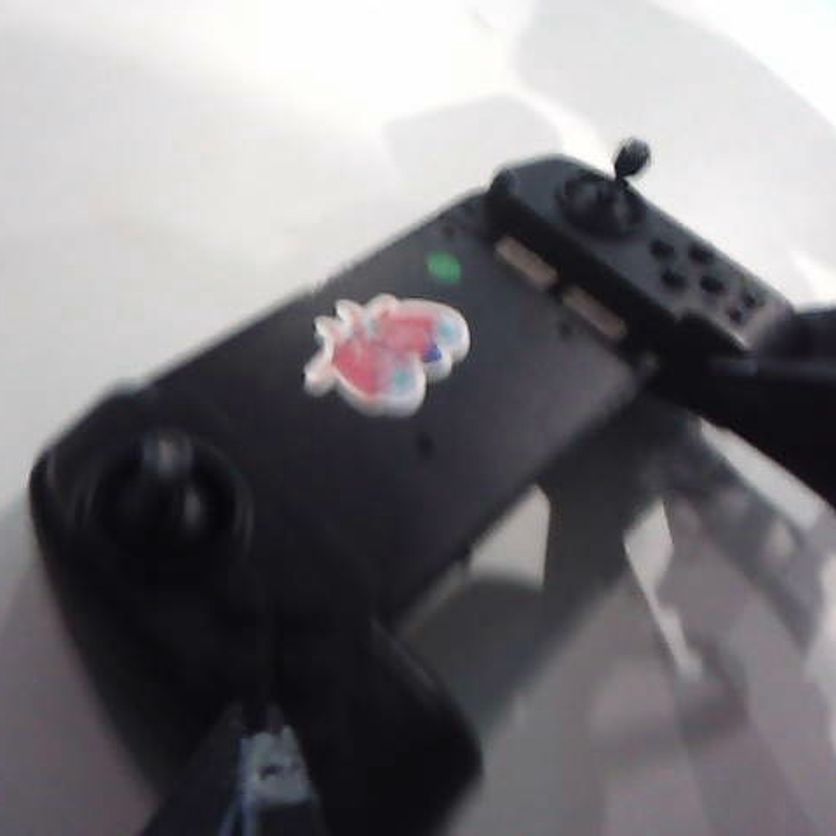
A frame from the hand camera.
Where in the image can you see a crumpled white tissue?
no crumpled white tissue in view
Is a red-white sticker visible?
yep
